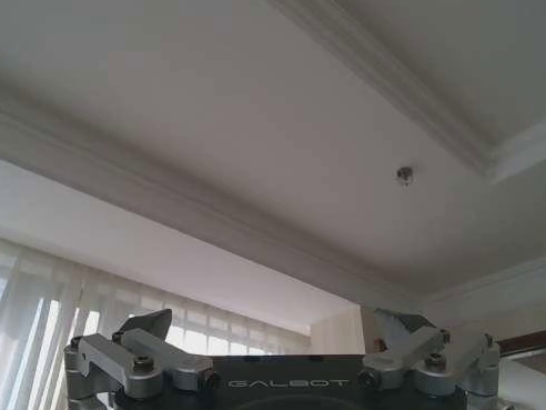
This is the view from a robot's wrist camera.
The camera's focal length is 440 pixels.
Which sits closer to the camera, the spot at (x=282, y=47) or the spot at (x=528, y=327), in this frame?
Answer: the spot at (x=282, y=47)
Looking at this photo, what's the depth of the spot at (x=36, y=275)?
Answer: 2.23 metres
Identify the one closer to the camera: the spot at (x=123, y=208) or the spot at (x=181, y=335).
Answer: the spot at (x=123, y=208)
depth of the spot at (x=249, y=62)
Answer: 1.49 metres
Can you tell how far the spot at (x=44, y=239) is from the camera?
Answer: 2.02 metres
